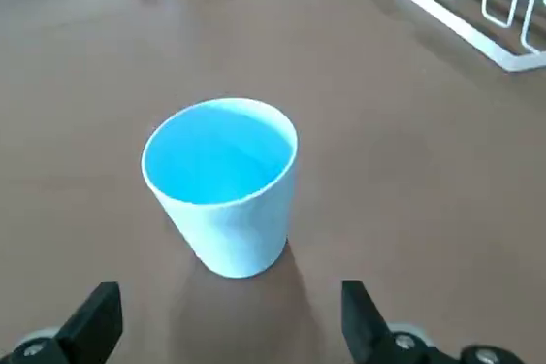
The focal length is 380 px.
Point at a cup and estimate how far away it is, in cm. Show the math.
Location: (218, 162)
Edge pixels: (187, 107), (283, 246)
Apparent size = √((283 - 187)² + (246 - 107)²) = 169 px
True size ≈ 9.6 cm
Distance from the camera = focal length × true size / apparent size = 380 × 9.6 / 169 = 21.6 cm
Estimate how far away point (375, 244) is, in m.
0.229
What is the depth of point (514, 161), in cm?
26.3
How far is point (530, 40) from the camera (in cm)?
35.7
